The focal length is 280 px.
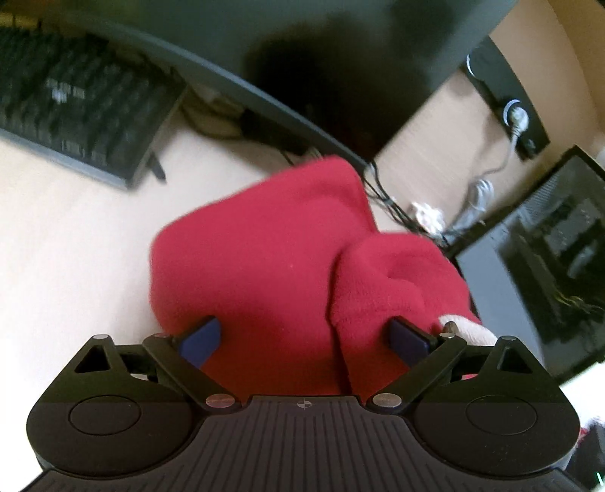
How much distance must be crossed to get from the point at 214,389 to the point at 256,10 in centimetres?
24.4

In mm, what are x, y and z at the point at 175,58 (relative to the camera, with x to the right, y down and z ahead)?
(-106, -160, 183)

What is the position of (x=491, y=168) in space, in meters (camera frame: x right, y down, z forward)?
(0.392, -0.165, 0.474)

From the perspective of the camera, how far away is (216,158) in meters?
0.30

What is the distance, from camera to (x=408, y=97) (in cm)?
21.9

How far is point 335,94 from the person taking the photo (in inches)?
8.63

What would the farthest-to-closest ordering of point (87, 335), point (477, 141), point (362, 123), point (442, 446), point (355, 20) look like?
1. point (477, 141)
2. point (362, 123)
3. point (355, 20)
4. point (87, 335)
5. point (442, 446)

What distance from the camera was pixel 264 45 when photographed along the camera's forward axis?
186mm

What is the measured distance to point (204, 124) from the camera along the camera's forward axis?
0.32 meters

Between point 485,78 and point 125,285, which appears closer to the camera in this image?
point 125,285

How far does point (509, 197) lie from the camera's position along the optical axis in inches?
20.18

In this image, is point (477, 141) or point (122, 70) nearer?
point (122, 70)

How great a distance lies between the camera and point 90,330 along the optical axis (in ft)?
0.43

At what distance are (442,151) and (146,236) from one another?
498mm

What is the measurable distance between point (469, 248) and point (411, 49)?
18.11 inches

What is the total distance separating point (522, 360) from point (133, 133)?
0.28m

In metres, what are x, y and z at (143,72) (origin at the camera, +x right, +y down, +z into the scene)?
(-0.153, -0.171, 0.205)

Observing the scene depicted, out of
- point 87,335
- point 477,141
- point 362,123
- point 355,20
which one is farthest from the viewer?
point 477,141

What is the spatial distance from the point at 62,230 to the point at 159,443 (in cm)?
18.1

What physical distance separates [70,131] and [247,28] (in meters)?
0.17

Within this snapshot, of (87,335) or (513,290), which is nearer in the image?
(87,335)

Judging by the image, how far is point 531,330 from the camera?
0.34 meters

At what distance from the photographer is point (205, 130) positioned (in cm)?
31.4
